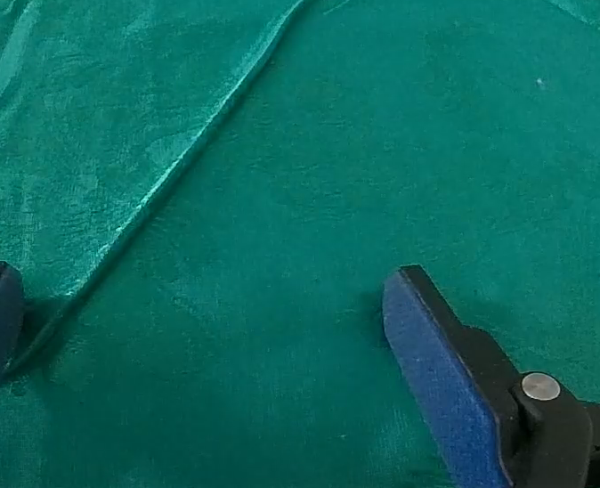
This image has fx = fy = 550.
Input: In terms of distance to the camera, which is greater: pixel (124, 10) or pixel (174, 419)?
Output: The farther one is pixel (124, 10).
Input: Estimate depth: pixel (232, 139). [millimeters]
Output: Depth: 141 mm.
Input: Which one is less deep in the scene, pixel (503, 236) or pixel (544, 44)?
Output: That would be pixel (503, 236).
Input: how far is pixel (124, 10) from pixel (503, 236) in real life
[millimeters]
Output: My estimate is 135 mm.
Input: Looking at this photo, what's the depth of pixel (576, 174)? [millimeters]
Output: Roughly 153 mm from the viewpoint.
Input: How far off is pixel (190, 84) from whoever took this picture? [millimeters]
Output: It's 148 mm away.
